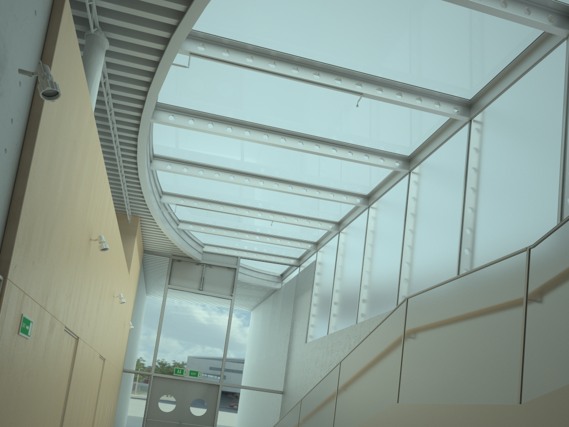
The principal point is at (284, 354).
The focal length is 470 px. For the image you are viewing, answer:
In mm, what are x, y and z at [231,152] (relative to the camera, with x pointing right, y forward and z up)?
(-969, 8623, 3693)

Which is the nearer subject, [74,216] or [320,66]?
[74,216]

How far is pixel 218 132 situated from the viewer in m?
7.53

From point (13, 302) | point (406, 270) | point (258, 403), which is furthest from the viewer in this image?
point (258, 403)

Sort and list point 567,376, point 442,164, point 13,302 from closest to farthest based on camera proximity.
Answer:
point 567,376 < point 13,302 < point 442,164

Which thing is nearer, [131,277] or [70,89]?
[70,89]

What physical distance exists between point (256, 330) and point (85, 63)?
9.80 meters

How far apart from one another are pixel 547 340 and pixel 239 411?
1181cm

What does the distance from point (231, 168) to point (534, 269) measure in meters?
7.49

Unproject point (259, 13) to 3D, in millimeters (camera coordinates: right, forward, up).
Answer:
(-282, 5390, 3895)

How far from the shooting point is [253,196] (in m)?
10.5

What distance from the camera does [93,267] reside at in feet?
19.8

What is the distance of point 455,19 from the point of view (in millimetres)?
5301

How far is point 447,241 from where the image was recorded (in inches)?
271

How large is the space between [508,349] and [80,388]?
5.55m

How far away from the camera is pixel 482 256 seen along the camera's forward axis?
6037mm

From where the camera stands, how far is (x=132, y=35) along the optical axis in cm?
522

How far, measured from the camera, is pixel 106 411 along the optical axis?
34.8 feet

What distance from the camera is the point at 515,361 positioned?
9.72 ft

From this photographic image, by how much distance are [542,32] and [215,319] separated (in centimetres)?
1041

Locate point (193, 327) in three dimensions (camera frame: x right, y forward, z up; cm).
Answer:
(-270, 1395, 82)

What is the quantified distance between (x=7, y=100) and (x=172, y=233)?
9.50m

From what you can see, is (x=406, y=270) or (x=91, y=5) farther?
(x=406, y=270)
